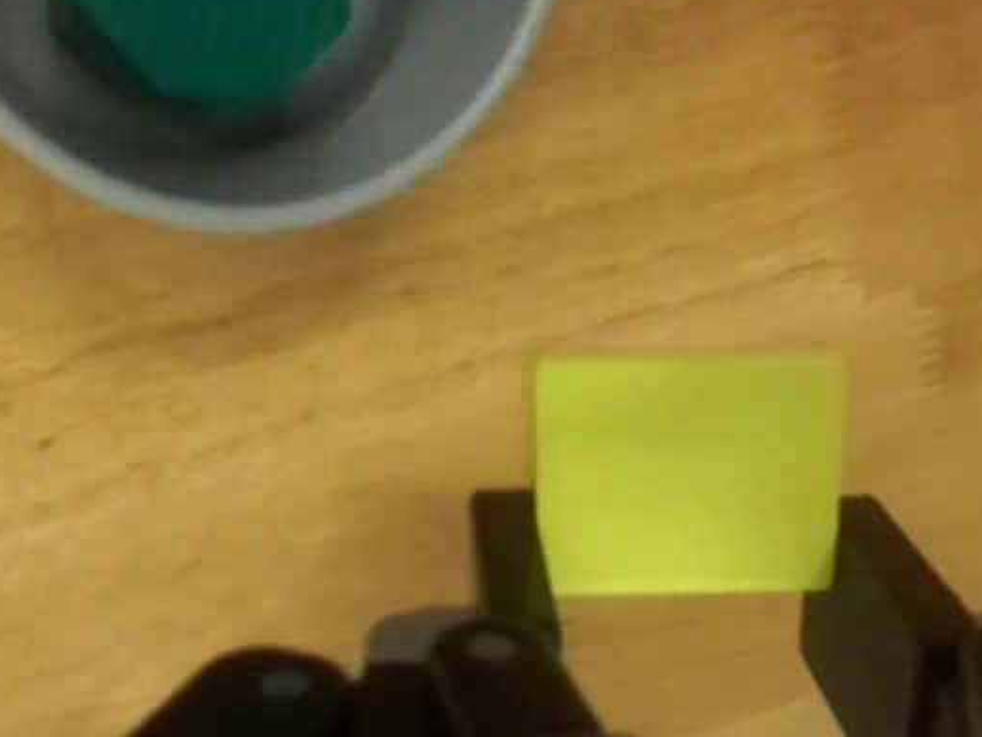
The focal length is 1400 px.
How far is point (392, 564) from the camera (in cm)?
25.6
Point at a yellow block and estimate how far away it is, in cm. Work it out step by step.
Pixel: (689, 442)
Edge pixels: (536, 477), (841, 472)
Apparent size = sqrt((841 - 536)^2 + (477 - 472)^2) = 305 px
True size: about 3.3 cm
Distance = focal length * true size / apparent size = 1400 * 3.3 / 305 = 15.1 cm
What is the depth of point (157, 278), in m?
0.232
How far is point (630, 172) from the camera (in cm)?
25.6
